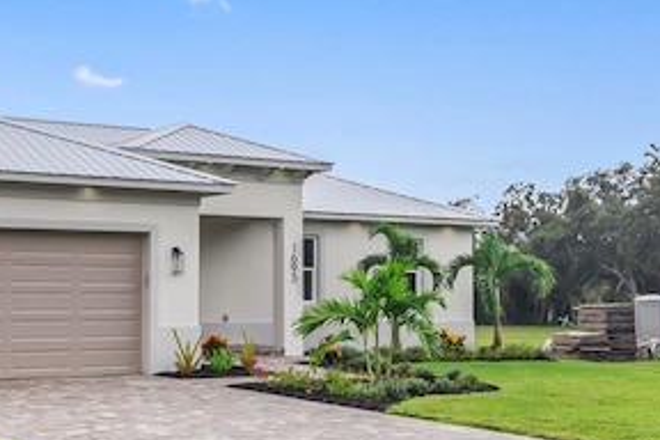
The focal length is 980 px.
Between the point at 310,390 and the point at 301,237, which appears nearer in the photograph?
the point at 310,390

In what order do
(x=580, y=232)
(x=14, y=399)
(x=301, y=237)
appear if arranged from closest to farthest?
(x=14, y=399), (x=301, y=237), (x=580, y=232)

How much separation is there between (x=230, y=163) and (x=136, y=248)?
12.1ft

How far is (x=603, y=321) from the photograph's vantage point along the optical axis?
21431mm

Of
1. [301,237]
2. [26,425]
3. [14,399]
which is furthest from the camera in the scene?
[301,237]

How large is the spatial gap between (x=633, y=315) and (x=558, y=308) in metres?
31.5

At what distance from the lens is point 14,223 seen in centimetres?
1408

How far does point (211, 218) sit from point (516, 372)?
22.2 feet

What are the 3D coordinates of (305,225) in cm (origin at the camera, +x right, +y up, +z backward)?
(-53, -14, -2111)

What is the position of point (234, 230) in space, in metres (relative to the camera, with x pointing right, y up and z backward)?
(-1.96, -0.22, -19.97)

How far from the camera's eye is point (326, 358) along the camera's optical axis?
17.5 meters

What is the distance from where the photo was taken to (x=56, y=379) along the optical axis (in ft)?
46.8

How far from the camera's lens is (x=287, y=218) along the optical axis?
758 inches

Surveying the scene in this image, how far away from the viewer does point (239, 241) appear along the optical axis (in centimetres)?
1986

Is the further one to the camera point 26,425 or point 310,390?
point 310,390

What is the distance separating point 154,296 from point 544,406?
639 centimetres

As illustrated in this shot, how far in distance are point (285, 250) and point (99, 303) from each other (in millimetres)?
5058

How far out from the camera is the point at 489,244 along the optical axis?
21.4 m

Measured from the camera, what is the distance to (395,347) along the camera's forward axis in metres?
15.0

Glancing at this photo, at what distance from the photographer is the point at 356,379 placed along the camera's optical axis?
542 inches

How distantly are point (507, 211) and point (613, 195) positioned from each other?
6533mm

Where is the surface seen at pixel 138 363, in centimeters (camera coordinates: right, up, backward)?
(-303, -227, -1515)
